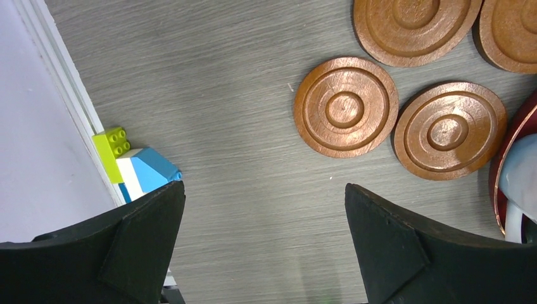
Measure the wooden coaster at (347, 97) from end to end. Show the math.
True size ≈ 10.7 cm
Edge pixels: (294, 107), (398, 107)
Apparent size = 398 − 294 = 104 px
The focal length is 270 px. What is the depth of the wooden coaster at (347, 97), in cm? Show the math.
Depth = focal length × true size ÷ apparent size = 270 × 10.7 ÷ 104 = 27.8 cm
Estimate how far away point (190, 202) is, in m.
0.377
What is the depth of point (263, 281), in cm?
41.7
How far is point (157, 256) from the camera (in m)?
0.112
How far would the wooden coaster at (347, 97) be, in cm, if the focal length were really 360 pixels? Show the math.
Depth = focal length × true size ÷ apparent size = 360 × 10.7 ÷ 104 = 37.0 cm
